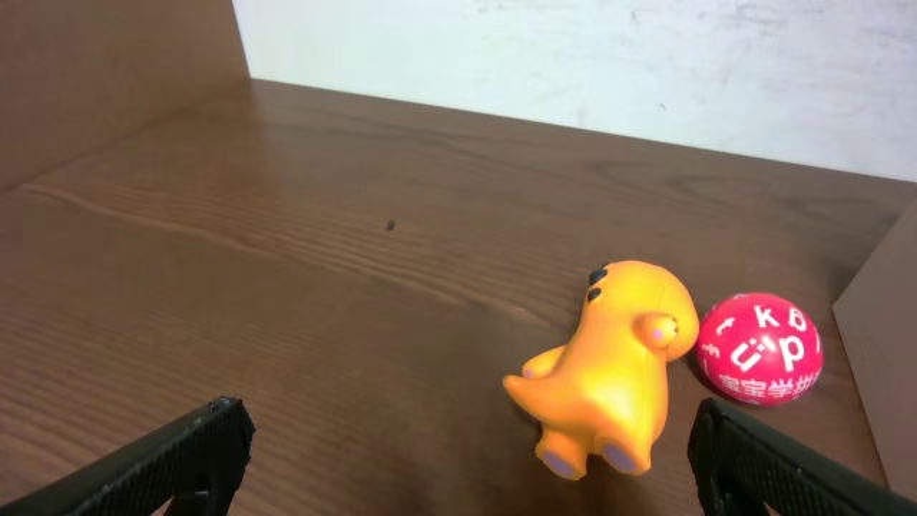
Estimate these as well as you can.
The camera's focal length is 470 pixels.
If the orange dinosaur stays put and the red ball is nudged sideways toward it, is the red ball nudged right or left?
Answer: Left.
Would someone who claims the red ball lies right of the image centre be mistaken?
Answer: No.
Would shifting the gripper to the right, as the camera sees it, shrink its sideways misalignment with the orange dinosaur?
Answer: Yes.
